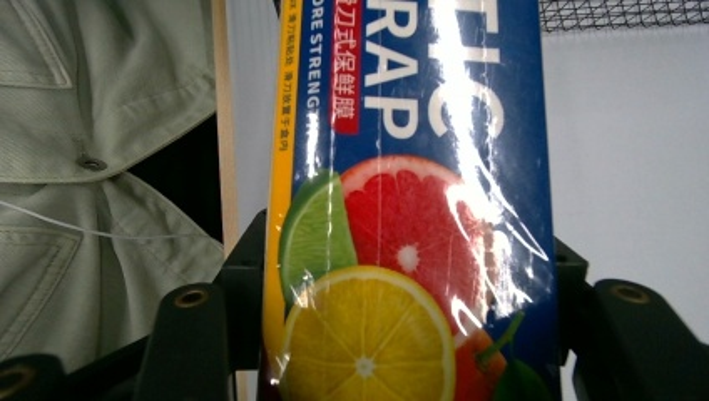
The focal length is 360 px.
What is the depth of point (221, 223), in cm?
29.5
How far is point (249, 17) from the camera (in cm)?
28.3
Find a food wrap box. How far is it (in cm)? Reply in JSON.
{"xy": [410, 303], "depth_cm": 7.0}
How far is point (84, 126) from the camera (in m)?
0.25
